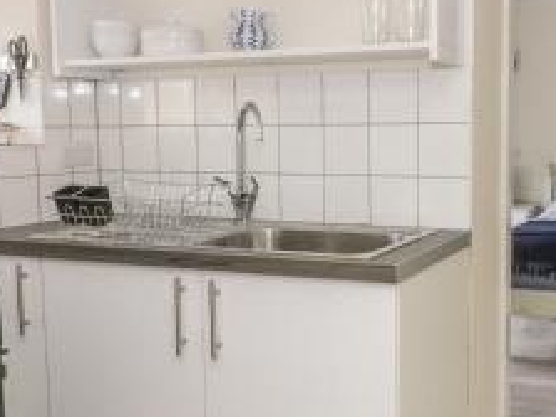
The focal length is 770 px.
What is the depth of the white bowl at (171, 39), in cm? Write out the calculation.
Endpoints: (139, 39), (202, 39)
Physical span ~ 19.6 cm
Span in pixels = 202 - 139 = 63 px
Distance from the camera = focal length * physical span / span in pixels = 770 * 19.6 / 63 = 239.6 cm
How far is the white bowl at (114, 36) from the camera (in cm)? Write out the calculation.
Endpoints: (90, 38), (138, 38)
Physical span ~ 15.3 cm
Span in pixels = 138 - 90 = 48 px
Distance from the camera = focal length * physical span / span in pixels = 770 * 15.3 / 48 = 245.4 cm
